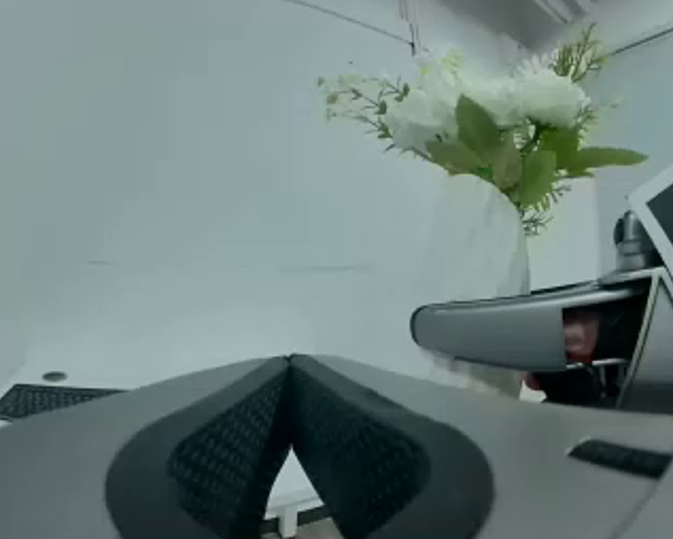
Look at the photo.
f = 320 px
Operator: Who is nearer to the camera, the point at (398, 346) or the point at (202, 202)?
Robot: the point at (202, 202)
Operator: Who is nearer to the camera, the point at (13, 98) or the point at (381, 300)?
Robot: the point at (13, 98)
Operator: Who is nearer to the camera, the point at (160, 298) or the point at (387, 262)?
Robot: the point at (160, 298)
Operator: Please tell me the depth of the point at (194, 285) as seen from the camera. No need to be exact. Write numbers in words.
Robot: one thousand one hundred twenty-two millimetres
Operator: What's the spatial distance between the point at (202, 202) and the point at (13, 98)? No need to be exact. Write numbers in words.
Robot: eight hundred forty-six millimetres
